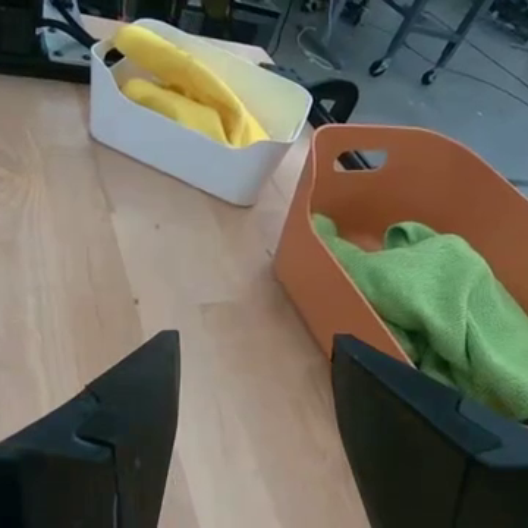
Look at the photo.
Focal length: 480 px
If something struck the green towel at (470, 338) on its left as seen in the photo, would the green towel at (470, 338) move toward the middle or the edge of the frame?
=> The edge.
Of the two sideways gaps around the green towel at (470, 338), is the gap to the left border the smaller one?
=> No.
